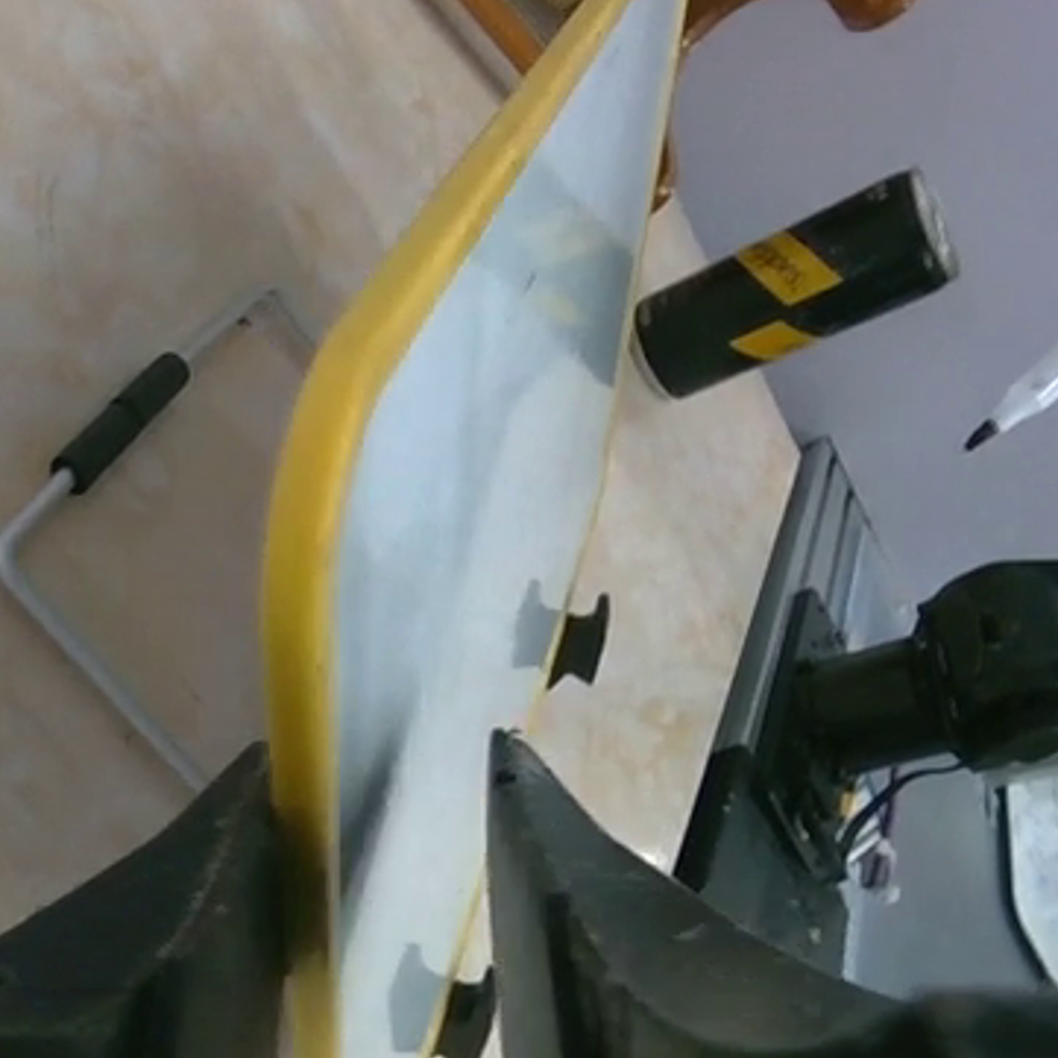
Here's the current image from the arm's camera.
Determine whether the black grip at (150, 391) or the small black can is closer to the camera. The black grip.
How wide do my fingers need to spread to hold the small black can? 5.3 cm.
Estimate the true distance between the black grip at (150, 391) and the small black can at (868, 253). 37.1 cm.
